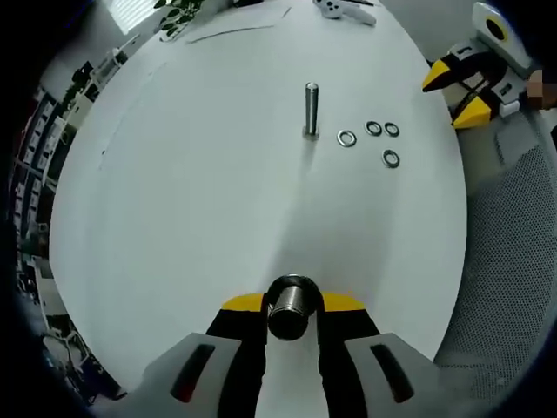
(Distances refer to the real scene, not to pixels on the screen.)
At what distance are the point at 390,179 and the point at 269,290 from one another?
0.470ft

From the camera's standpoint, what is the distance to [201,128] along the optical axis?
18.5cm

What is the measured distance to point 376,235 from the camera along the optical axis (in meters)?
0.14

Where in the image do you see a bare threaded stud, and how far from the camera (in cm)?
[311, 107], 12.9 cm

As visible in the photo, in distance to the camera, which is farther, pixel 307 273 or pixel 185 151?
pixel 185 151

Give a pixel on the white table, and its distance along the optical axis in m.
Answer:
(191, 192), 0.169 m

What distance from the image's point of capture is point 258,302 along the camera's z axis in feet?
0.30

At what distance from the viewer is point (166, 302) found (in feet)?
0.48

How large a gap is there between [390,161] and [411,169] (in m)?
0.03

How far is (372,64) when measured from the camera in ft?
0.63

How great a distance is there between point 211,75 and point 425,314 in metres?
0.41

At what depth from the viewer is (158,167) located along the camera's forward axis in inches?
7.12

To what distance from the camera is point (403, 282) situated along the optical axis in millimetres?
134

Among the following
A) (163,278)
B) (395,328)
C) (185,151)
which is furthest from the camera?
(185,151)

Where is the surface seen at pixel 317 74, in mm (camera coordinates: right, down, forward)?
(36, -179, 190)

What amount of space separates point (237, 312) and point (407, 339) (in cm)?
16.6

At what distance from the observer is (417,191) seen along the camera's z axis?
0.15 m

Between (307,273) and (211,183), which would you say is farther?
(211,183)

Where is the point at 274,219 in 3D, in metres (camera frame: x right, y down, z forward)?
(-0.013, 0.007, 0.156)
